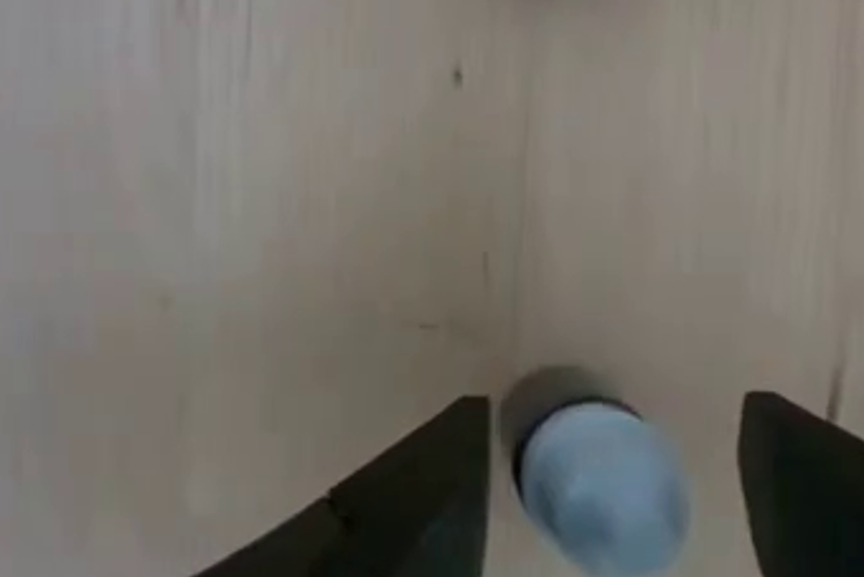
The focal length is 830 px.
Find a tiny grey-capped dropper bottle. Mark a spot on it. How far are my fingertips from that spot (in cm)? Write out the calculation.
Where the fingertips would meet: pixel (625, 434), depth ≈ 11.0 cm
Tiny grey-capped dropper bottle: pixel (595, 458), depth ≈ 8.9 cm
Forward = object depth - fingertip depth = 8.9 - 11.0 = -2.1 cm
Right of the fingertips ≈ -0.5 cm
Down from the fingertips ≈ -0.1 cm
Distance = √(forward² + right² + down²) = √((-2.1)² + (-0.5)² + (-0.1)²) = 2.2 cm
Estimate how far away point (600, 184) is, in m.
0.12
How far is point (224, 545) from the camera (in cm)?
11.7
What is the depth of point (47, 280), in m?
0.11
